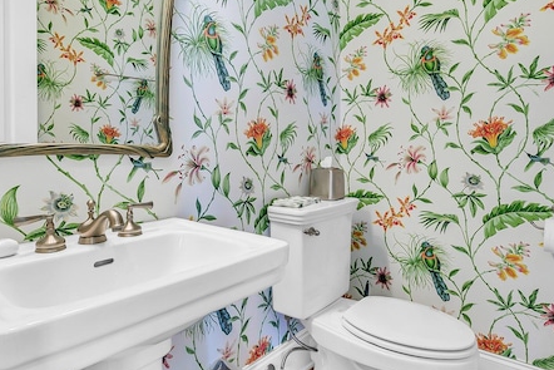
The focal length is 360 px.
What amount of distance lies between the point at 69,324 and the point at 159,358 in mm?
360

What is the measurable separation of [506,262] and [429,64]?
93cm

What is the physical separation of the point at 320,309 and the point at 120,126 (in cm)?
109

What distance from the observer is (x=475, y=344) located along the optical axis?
1270 millimetres

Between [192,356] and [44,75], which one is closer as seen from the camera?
[44,75]

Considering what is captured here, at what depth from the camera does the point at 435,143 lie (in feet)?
5.63

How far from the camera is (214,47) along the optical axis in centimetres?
130

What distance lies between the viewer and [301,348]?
1.73 m

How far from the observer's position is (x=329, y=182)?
5.57 feet

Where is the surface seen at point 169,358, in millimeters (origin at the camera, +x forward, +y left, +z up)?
(1200, 354, -562)

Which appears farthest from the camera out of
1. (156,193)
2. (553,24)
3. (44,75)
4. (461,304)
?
(461,304)

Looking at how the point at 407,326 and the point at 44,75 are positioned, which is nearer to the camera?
the point at 44,75

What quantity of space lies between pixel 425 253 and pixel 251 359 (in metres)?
0.93

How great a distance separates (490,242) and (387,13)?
1.18 metres

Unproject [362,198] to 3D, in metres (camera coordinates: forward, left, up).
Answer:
(1.96, -0.45, -0.07)

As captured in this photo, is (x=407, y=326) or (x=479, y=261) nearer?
(x=407, y=326)

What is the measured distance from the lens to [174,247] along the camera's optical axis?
3.37 feet

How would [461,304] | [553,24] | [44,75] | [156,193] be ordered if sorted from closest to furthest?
1. [44,75]
2. [156,193]
3. [553,24]
4. [461,304]

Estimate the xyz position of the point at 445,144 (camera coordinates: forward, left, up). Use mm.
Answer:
(1692, -768, 189)

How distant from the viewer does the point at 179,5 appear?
1.18 metres

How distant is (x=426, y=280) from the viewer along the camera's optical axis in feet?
5.86

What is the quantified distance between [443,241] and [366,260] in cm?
40

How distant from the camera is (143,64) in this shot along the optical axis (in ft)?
3.55
